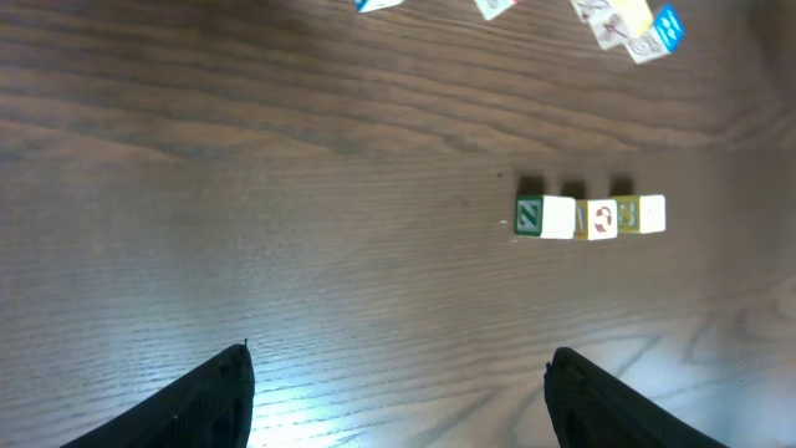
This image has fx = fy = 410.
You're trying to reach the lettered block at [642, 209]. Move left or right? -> Right.
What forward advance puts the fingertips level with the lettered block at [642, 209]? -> 9.0 in.
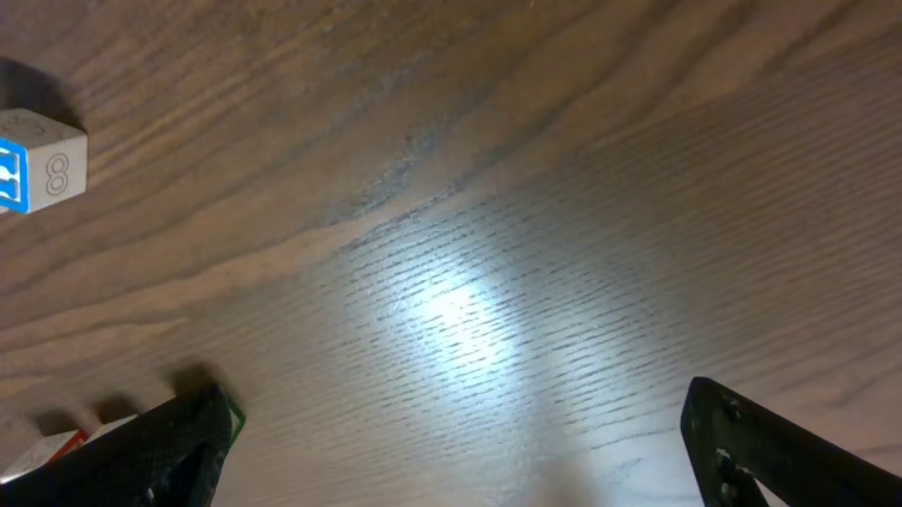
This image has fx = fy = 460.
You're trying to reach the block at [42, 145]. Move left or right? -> Left.
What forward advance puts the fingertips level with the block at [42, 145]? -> 4.3 in.
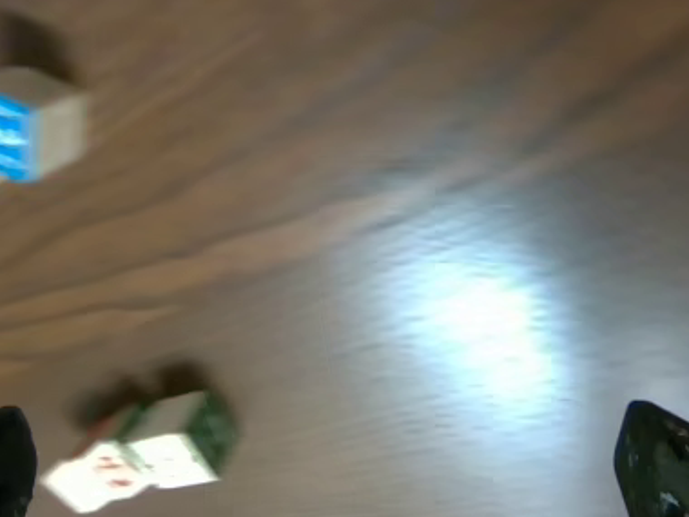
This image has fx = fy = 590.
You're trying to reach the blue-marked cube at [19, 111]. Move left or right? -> Left.
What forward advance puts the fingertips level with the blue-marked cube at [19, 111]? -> 5.1 in.
